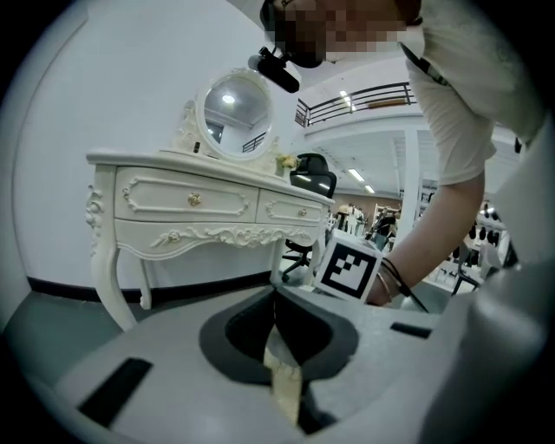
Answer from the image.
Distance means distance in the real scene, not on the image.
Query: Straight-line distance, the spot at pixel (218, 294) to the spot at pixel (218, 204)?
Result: 0.78m
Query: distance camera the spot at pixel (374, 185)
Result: 4.81m
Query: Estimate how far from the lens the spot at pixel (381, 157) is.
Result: 2.96m
